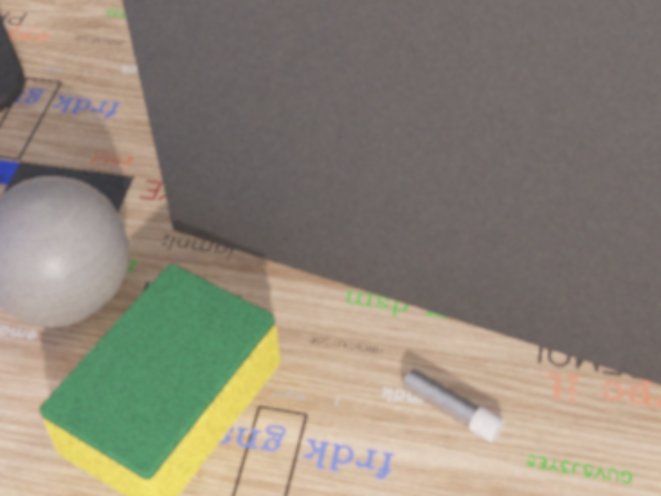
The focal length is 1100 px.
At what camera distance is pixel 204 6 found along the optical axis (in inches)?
16.27

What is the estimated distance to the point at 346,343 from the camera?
491 mm

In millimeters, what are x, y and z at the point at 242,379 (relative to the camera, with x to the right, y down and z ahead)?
(-36, 54, 454)

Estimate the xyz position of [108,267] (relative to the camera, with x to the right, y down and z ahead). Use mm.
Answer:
(-95, 9, 472)

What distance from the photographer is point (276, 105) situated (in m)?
0.438

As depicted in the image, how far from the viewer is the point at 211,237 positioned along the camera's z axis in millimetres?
528

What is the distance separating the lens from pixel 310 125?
439mm

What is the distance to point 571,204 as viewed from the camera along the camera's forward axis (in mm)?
412

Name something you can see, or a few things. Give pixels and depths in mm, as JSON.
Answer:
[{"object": "sponge", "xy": [162, 386], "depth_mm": 438}, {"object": "ball", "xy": [51, 251], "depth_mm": 455}, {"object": "battery", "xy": [454, 404], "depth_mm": 457}]

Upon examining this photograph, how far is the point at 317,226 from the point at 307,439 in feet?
0.304

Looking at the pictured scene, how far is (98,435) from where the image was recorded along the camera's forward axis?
42.5 cm

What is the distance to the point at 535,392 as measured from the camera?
0.471 metres
